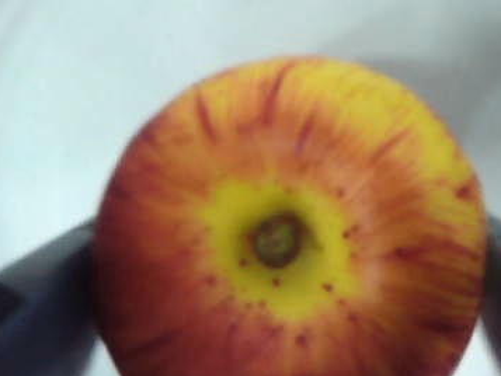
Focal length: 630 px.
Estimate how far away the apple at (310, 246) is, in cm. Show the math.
Real size ≈ 6.4 cm
Opposite edges: (93, 246), (484, 246)
Size in pixels = 484 − 93 = 391 px
Depth = focal length × real size / size in pixels = 630 × 6.4 / 391 = 10.3 cm
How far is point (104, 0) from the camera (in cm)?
17.3
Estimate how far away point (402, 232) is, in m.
0.098
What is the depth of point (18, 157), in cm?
17.3
